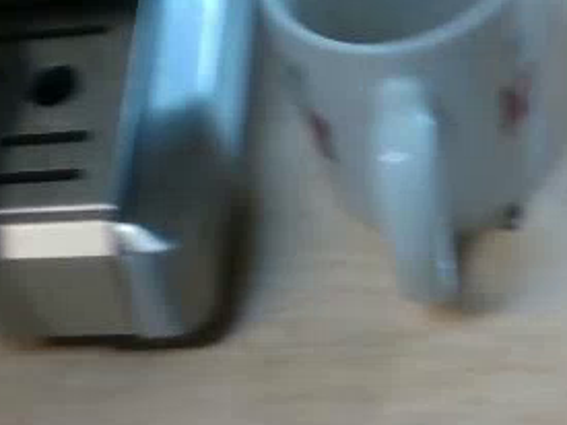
1. Give me the depth of the white mug near (398, 21). (Unit: centimetres)
44.6
2. depth of point (413, 393)
(Unit: centimetres)
40.3
3. Give me the depth of point (419, 40). (Unit: centimetres)
36.4
4. How far off is point (229, 349) from whoever took this picture? (Unit: centimetres)
42.8
5. From the white mug near (398, 21), how far is point (475, 225)? (Unit: centimetres)
7.6
6. Does point (551, 393) fall at a range of less than 20 centimeters from the camera? Write 1 for yes and 0 for no.
0
7. Report the depth value at point (172, 380). (Unit: centimetres)
42.5
